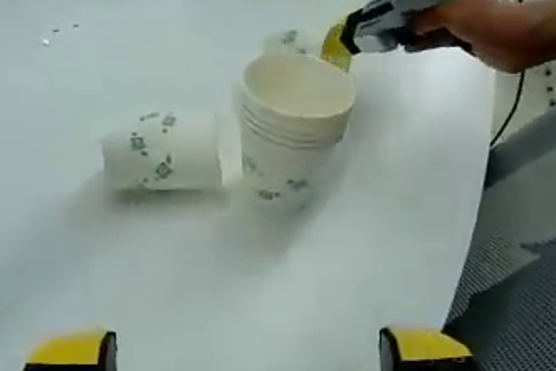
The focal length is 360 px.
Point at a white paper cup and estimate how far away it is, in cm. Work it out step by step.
Pixel: (170, 151)
Edges: (160, 111), (163, 190)
Apparent size = √((163 - 160)² + (190 - 111)²) = 79 px
Actual size ≈ 5.8 cm
Depth = focal length · actual size / apparent size = 360 · 5.8 / 79 = 26.4 cm
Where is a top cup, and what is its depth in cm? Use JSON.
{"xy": [296, 94], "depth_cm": 24.4}
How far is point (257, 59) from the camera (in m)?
0.231
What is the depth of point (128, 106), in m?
0.353
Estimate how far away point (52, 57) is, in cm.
41.7
